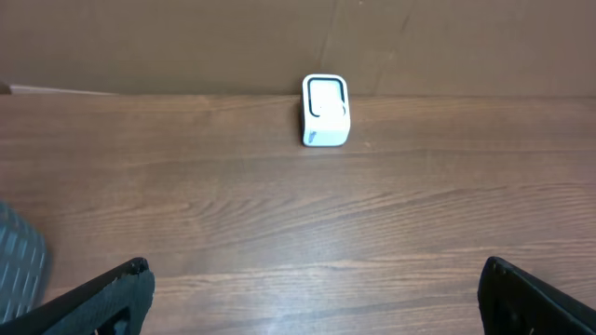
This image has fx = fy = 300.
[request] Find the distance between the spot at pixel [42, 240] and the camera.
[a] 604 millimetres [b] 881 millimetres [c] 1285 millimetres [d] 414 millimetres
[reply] d
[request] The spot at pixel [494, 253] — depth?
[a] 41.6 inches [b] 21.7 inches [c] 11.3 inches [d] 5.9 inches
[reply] b
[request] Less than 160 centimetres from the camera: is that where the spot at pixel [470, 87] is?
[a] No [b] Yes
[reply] b
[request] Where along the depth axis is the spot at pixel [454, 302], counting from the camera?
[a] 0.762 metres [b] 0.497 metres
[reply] b
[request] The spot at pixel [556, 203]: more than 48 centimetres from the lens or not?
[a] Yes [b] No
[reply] a
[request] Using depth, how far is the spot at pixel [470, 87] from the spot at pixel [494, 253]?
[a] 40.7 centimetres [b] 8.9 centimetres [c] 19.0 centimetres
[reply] a
